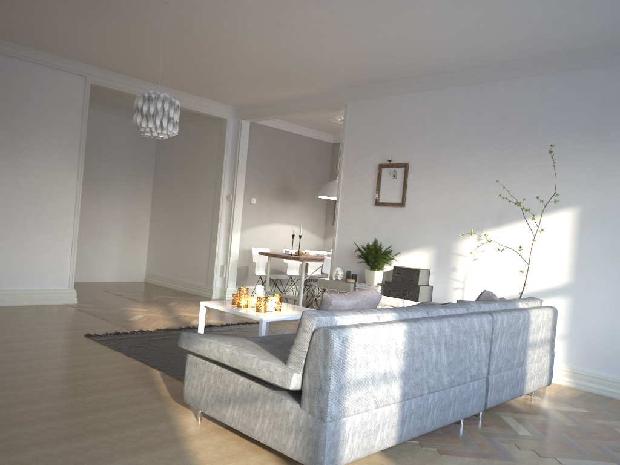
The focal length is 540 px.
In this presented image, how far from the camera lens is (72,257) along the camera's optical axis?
6.31m

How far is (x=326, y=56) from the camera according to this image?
5150mm

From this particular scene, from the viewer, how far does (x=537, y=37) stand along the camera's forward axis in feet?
13.9

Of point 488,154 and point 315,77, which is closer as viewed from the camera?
point 488,154

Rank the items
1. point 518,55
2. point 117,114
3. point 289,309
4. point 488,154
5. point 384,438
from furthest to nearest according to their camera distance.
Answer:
point 117,114
point 488,154
point 518,55
point 289,309
point 384,438

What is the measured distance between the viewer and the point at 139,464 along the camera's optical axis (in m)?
2.37

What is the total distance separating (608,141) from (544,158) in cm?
52

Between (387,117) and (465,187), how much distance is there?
128 cm

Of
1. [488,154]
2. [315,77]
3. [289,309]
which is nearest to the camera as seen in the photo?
[289,309]

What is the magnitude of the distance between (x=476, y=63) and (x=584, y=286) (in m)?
2.22

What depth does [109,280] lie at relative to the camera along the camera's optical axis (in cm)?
874

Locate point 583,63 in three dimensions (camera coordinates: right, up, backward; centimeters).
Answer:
(229, 149, -450)

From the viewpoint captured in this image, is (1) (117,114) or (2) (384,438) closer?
(2) (384,438)

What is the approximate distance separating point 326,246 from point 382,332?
6903mm

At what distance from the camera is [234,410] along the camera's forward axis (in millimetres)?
2644

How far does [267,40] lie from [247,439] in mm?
3537

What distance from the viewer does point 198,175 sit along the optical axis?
8225mm

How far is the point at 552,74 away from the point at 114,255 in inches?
272

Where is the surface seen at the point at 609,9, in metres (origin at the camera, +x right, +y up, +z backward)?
(2.05, 1.58, -3.68)

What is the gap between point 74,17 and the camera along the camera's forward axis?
472cm

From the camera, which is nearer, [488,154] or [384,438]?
[384,438]

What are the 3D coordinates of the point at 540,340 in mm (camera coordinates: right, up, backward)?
(1649, -713, -3843)

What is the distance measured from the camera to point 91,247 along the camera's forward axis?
8.49 meters
